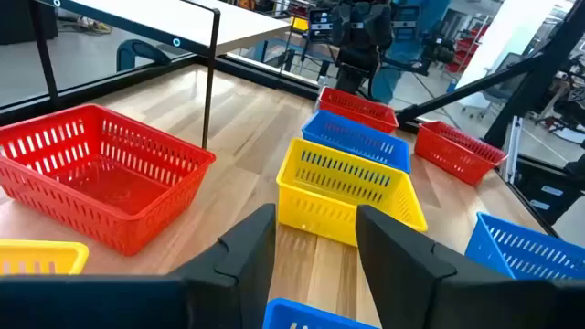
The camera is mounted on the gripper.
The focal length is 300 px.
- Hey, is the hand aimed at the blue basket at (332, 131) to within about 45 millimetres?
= No
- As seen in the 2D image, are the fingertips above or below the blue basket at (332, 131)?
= Below
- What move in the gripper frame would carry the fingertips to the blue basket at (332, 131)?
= 51 millimetres to the right, 57 millimetres down, 392 millimetres forward
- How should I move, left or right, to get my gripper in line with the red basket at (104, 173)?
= left
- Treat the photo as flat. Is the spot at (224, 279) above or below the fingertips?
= Below
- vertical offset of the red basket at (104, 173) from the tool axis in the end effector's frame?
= 55 millimetres down
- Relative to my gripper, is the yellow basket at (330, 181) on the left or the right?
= right
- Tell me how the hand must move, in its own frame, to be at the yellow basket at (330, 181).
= 36 millimetres to the right, 96 millimetres down, 266 millimetres forward
